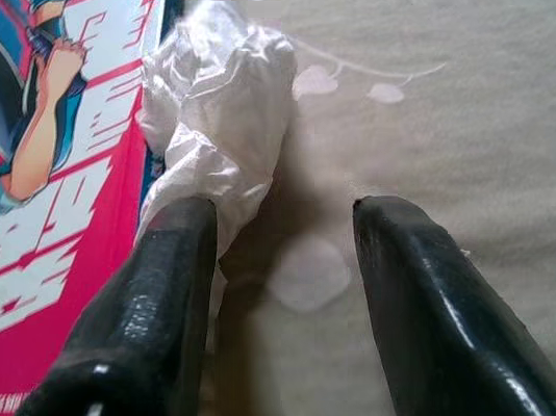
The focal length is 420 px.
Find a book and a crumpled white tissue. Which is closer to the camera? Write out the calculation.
Book: at (43, 143), depth: about 13.3 cm
Crumpled white tissue: at (220, 102), depth: about 10.9 cm
Comparison: 10.9 < 13.3
Closer: crumpled white tissue
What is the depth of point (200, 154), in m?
0.107
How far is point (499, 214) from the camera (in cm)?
11.1
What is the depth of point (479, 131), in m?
0.123
